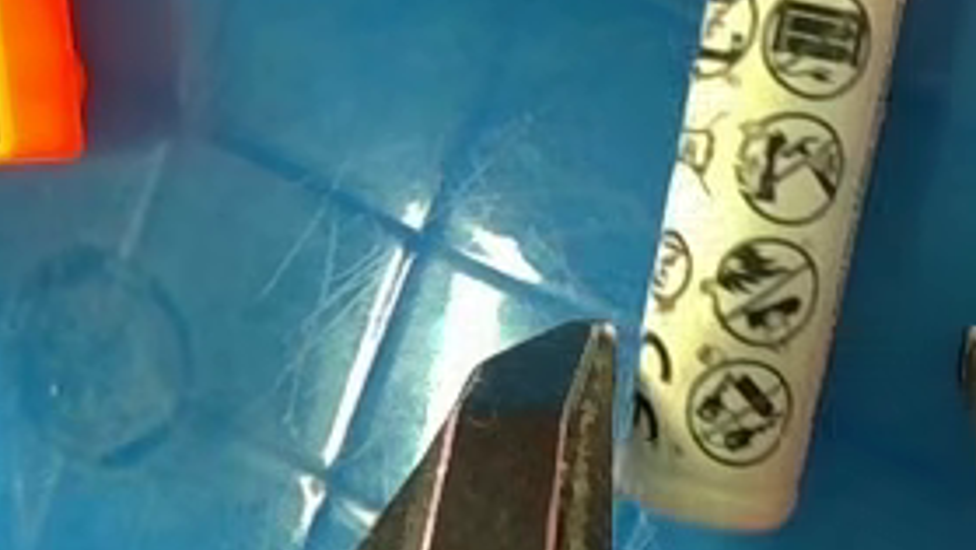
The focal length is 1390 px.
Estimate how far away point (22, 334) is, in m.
0.135
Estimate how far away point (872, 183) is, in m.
0.109
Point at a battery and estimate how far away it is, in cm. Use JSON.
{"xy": [785, 232], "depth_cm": 10.2}
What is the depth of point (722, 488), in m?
0.105
